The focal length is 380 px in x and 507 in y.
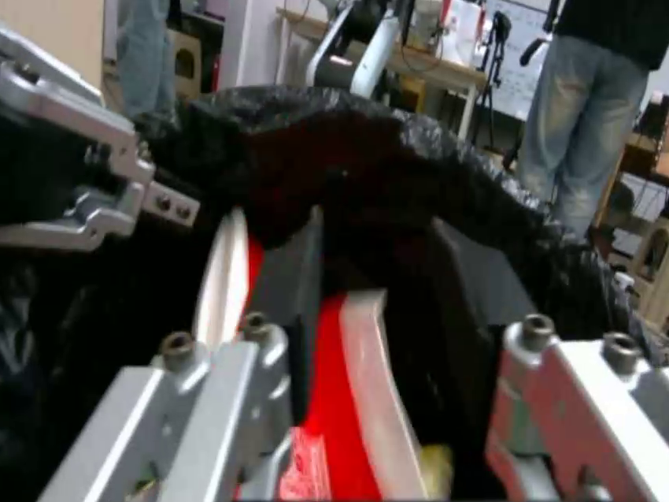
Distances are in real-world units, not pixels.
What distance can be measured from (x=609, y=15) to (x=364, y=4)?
35.22 inches

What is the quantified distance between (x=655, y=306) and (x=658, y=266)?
18.0cm

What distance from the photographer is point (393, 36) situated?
152.4 centimetres

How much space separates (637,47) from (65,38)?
6.303 feet

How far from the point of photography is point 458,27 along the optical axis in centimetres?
198.5

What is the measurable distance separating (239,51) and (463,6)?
1.166m

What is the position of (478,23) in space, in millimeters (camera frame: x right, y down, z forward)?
(756, -892, 1970)

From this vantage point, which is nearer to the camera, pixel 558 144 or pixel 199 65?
pixel 558 144

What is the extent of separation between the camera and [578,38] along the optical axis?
1235 millimetres

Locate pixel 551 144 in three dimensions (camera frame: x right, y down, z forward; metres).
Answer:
(0.783, -0.287, 1.343)

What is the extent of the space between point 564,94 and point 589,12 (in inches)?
7.83

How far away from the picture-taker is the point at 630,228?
2483 mm

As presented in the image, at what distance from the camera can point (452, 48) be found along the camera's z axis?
78.35 inches

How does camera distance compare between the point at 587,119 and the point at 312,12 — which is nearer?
the point at 587,119

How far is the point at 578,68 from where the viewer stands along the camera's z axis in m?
1.251

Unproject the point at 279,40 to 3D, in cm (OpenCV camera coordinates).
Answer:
(-31.6, -91.7, 225.1)

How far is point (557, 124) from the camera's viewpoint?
51.85 inches

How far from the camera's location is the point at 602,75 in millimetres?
1243

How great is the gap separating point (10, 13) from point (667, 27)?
2060 mm

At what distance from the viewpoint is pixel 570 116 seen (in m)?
1.303
